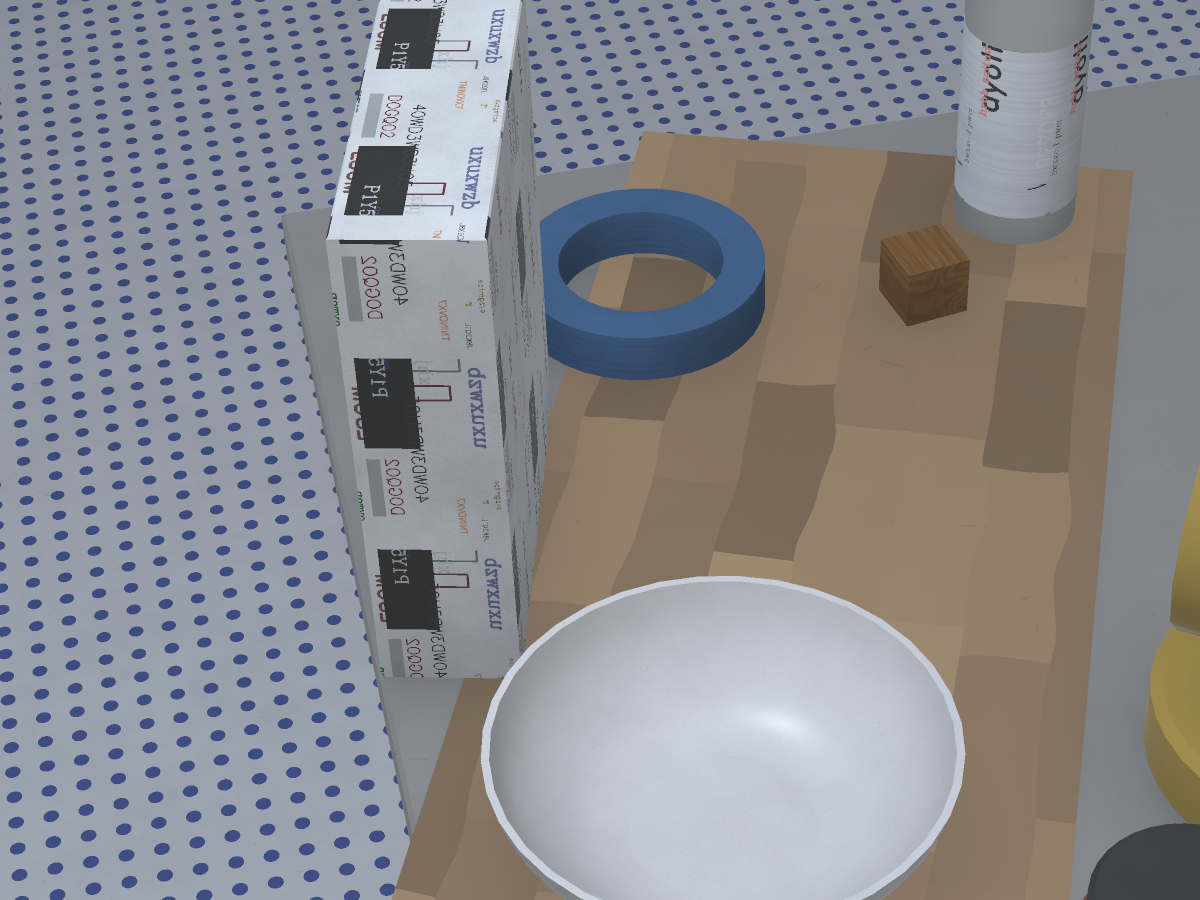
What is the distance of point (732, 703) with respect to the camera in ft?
3.430

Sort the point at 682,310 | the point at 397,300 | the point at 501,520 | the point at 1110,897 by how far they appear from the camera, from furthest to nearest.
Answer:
the point at 682,310 → the point at 501,520 → the point at 397,300 → the point at 1110,897

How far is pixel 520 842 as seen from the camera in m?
0.945

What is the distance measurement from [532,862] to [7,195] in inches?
79.75

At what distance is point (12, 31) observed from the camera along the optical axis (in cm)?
307.6

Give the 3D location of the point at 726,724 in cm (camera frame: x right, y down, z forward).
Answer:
(4.9, 10.6, 104.3)

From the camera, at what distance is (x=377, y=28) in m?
1.038

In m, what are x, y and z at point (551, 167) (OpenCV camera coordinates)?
(-0.051, -0.296, 2.832)

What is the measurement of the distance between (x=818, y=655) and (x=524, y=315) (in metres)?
0.177

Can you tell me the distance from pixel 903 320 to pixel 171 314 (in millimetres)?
1536

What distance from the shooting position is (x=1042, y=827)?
100.6 centimetres

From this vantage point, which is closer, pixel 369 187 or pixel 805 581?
pixel 369 187

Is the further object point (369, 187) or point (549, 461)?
point (549, 461)

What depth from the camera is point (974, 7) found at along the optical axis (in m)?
1.215

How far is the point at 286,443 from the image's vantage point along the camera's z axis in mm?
2510

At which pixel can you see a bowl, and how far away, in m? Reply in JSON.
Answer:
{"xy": [723, 747], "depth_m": 1.037}

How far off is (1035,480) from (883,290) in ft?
0.465

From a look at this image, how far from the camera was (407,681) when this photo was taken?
107.7 cm
